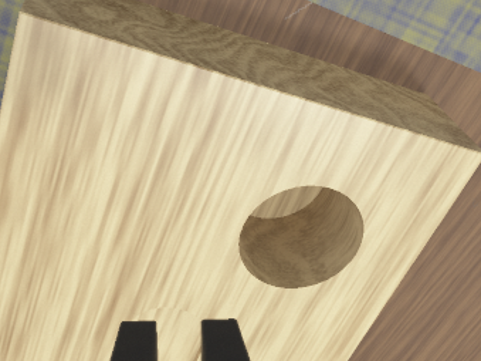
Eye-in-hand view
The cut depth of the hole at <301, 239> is 54 millimeters.
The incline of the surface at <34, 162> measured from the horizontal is 0°.
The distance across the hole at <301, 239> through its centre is 51 millimeters.
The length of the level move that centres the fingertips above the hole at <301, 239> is 69 millimeters.
